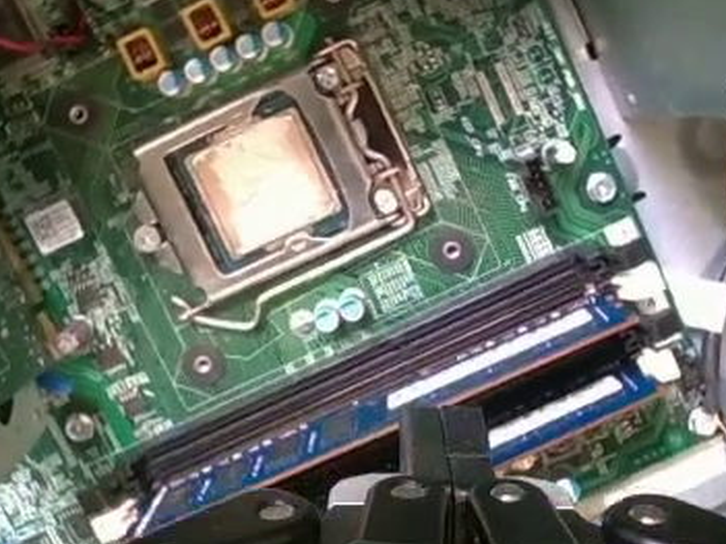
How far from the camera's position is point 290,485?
0.199m

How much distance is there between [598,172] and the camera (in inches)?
8.55

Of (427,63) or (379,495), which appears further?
(427,63)

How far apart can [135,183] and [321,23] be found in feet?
0.214

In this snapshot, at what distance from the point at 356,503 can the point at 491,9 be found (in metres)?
0.137

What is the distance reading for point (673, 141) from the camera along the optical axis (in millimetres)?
225

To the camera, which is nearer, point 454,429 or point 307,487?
point 454,429

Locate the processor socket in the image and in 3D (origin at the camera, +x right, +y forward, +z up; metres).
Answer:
(261, 176), at (-0.026, 0.213, 0.025)

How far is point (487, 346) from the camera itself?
8.36 inches

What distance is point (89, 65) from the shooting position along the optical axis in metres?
0.213

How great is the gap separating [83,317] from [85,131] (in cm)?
5.1

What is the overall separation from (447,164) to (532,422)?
70 mm

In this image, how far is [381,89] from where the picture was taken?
21.3 cm

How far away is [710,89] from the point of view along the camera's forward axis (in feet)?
0.528

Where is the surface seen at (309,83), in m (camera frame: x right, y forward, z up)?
(-0.014, 0.209, 0.049)

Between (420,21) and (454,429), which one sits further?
(420,21)

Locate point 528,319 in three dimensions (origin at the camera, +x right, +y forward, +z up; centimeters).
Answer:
(4.4, 21.7, -1.2)

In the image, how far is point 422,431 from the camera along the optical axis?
158 mm
